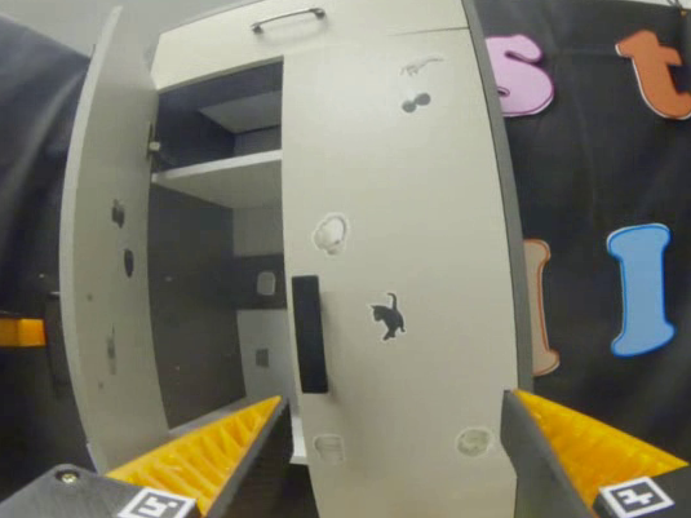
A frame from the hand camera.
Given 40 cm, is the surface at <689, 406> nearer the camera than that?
No.

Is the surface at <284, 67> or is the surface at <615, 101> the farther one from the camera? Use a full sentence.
Of the surface at <284, 67> and the surface at <615, 101>, the camera is farther from the surface at <615, 101>.

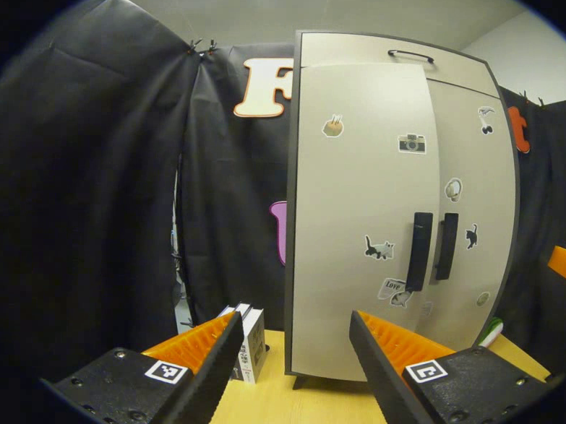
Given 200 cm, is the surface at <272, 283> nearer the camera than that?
Yes.

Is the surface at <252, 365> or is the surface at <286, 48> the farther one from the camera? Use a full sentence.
Of the surface at <252, 365> and the surface at <286, 48>, the camera is farther from the surface at <286, 48>.

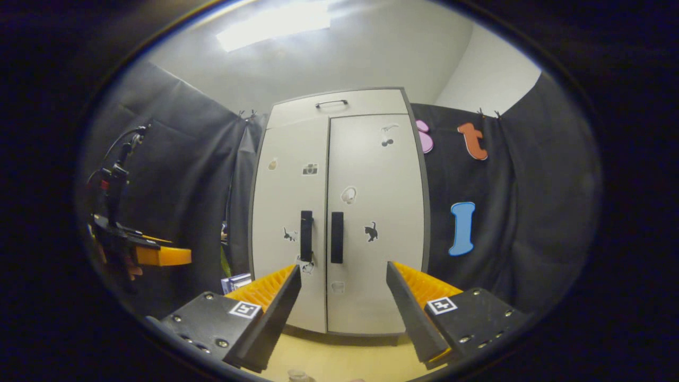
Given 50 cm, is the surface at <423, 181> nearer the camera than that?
Yes.

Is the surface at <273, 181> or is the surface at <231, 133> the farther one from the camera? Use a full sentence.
Of the surface at <273, 181> and the surface at <231, 133>, the camera is farther from the surface at <231, 133>.

